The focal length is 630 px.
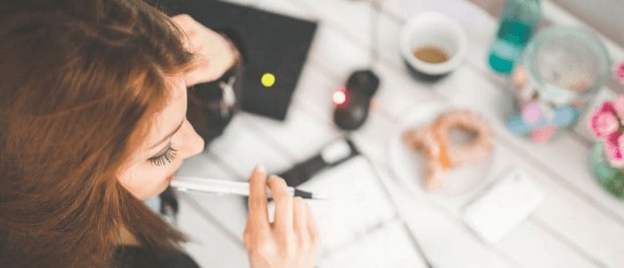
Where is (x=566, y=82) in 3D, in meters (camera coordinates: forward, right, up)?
(0.80, 0.32, 0.07)

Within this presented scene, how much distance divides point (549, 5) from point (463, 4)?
0.12 meters

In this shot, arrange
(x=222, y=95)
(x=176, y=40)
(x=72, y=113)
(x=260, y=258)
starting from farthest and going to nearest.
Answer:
1. (x=222, y=95)
2. (x=260, y=258)
3. (x=176, y=40)
4. (x=72, y=113)

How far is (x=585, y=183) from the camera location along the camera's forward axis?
2.81ft

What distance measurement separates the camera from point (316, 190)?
849 mm

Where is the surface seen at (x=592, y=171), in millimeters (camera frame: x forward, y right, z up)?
(858, 384, -52)

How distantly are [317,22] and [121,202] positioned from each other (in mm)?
434

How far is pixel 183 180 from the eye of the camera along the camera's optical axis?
31.0 inches

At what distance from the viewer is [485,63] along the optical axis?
914 millimetres

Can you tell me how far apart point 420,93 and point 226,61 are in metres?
0.28

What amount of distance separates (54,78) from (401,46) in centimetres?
52

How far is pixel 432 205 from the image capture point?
850mm

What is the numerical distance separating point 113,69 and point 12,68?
0.07 metres

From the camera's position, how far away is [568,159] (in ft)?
2.84

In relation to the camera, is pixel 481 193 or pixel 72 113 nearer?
pixel 72 113

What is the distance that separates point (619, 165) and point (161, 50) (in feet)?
1.83

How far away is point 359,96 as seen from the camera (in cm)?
86

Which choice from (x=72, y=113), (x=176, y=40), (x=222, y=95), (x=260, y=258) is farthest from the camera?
(x=222, y=95)

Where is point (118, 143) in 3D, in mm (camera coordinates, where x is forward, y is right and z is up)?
(499, -155, -7)

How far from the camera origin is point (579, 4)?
868 millimetres

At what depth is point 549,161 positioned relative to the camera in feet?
2.84

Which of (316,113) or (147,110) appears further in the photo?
(316,113)
